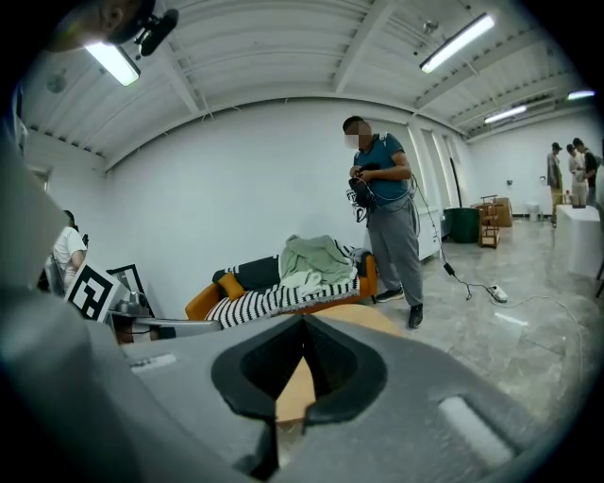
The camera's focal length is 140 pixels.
proximity winner the spot at pixel x=284, y=218 vs the spot at pixel x=255, y=291 ... spot at pixel x=255, y=291
measured depth of the spot at pixel x=197, y=134 (m) ... 1.37
foreground pick, the spot at pixel x=262, y=268 vs the spot at pixel x=327, y=258 ... spot at pixel x=327, y=258
